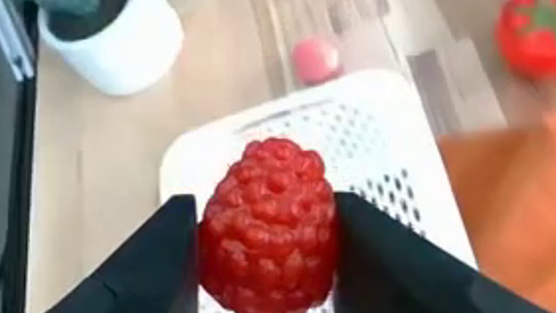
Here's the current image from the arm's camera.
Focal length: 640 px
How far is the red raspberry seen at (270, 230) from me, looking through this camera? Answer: roughly 9.5 centimetres
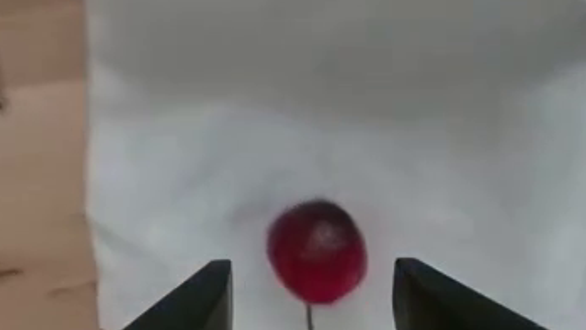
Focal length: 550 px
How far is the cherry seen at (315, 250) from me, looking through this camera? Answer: roughly 12.1 centimetres
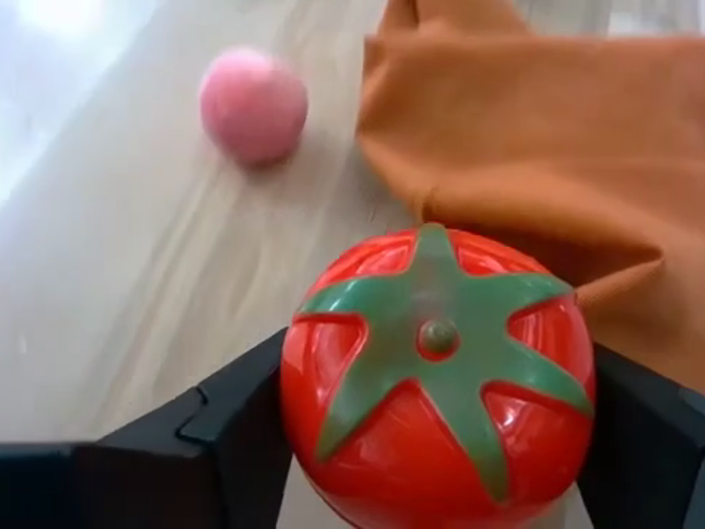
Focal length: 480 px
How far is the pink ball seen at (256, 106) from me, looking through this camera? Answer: roughly 14.2 centimetres
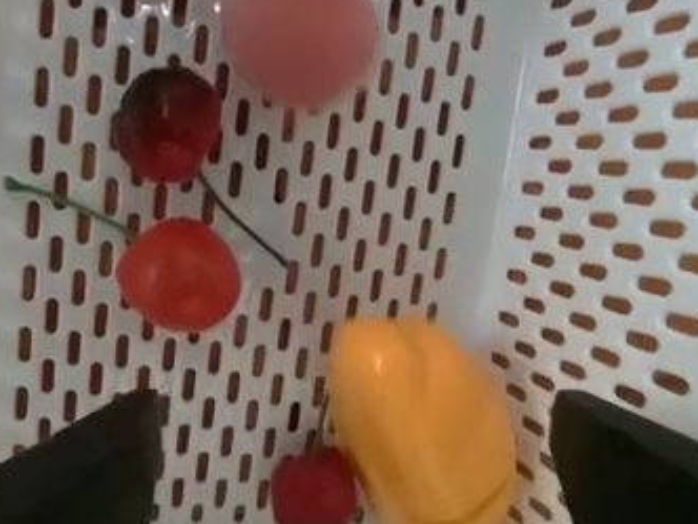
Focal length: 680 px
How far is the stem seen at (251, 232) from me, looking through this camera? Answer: roughly 16.3 centimetres
